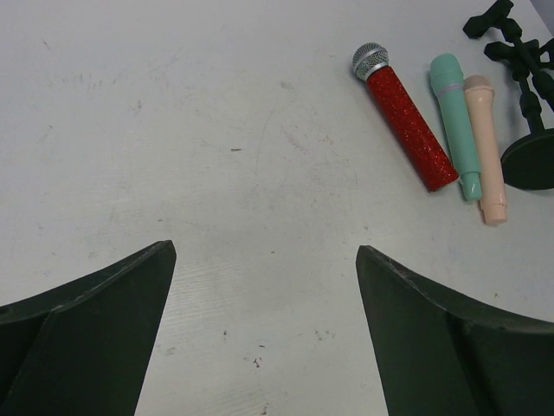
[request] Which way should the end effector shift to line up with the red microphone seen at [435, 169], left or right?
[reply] right
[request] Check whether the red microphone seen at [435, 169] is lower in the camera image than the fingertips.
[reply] no
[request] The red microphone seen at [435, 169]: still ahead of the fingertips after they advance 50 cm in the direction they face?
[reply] no
